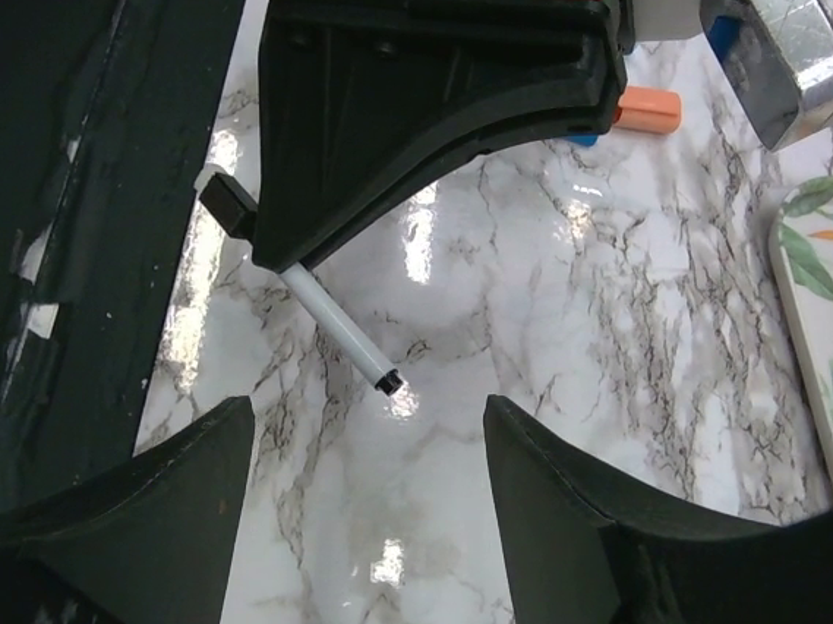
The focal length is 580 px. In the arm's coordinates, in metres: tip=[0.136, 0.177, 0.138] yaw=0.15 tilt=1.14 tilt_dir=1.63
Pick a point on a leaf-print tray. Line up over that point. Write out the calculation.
Leaf-print tray: at (814, 229)
Spot straight below the gripper: (328, 447)
Offset right in the picture ≈ 0.291 m
Offset up in the picture ≈ 0.129 m
Picture right, in the arm's axes = (cos(yaw), sin(yaw)) = (cos(0.15), sin(0.15)) = (0.989, 0.149)
Picture up, in the arm's axes = (-sin(yaw), cos(yaw)) = (-0.149, 0.989)
Move = offset right × picture right + offset up × picture up = 0.291 × (0.989, 0.149) + 0.129 × (-0.149, 0.989) = (0.269, 0.171) m
Target = tip + move = (0.136, 0.177) + (0.269, 0.171) = (0.405, 0.348) m
Distance to move = √(0.269² + 0.171²) = 0.319 m
Lined up already (within 0.02 m)? 0.319 ≥ 0.02, so no
